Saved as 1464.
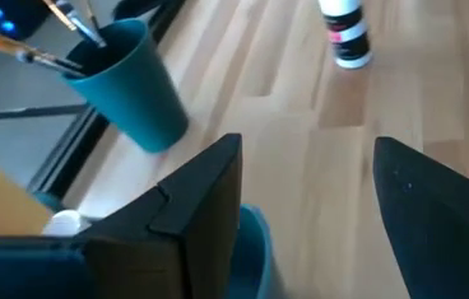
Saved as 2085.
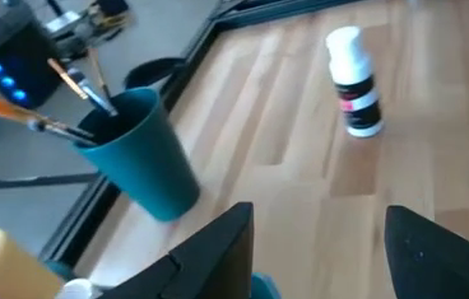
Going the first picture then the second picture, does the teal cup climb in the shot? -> no
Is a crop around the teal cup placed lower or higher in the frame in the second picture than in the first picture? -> lower
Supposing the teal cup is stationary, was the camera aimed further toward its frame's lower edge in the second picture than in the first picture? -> no
